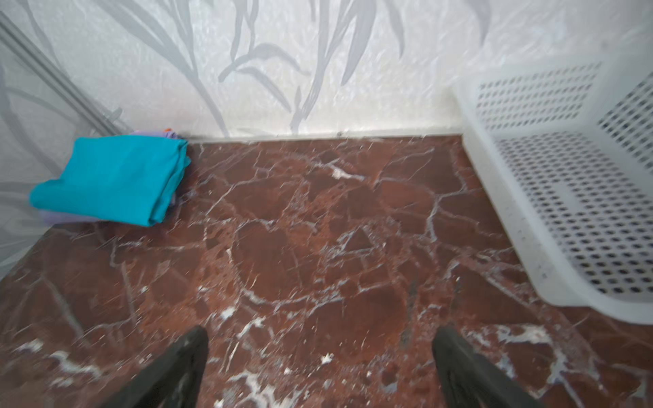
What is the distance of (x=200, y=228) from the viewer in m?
0.447

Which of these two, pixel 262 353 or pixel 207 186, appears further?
pixel 207 186

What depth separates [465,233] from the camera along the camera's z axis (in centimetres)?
33.5

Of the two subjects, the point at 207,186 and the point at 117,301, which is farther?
the point at 207,186

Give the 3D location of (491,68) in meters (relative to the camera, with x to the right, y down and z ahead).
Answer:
(0.300, -0.222, 0.396)

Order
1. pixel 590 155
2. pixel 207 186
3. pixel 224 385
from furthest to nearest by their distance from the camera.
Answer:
pixel 207 186 → pixel 590 155 → pixel 224 385

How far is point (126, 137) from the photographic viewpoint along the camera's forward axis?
0.501 m

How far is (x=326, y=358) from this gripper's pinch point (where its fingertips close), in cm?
22.6

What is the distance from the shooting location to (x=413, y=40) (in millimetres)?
393

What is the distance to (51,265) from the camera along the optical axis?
47.4 centimetres

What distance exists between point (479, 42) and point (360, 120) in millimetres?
234

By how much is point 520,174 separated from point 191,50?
0.654m

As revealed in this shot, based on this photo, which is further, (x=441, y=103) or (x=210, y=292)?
(x=441, y=103)

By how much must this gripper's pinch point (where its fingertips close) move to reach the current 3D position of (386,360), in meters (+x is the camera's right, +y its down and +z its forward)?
(0.081, 0.120, 0.175)

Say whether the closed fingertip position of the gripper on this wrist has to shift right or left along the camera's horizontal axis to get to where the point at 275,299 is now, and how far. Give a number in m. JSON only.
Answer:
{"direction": "left", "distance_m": 0.062}

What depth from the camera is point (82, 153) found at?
1.612ft

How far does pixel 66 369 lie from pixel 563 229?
2.414 feet

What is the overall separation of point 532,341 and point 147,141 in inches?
27.91

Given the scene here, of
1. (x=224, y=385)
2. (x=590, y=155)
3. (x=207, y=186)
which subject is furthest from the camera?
(x=207, y=186)

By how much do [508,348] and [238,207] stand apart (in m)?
0.448

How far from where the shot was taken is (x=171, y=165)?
493 mm

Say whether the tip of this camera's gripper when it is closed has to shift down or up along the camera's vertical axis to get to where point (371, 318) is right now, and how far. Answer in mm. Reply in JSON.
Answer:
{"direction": "down", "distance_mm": 87}

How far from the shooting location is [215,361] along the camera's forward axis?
1.001ft

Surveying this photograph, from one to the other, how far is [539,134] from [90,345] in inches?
31.82

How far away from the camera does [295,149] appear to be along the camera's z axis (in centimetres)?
52.5

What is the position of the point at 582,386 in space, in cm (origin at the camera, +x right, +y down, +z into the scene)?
(26.1, 16.7, 22.6)

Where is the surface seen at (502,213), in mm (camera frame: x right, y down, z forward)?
(254, 10, 316)
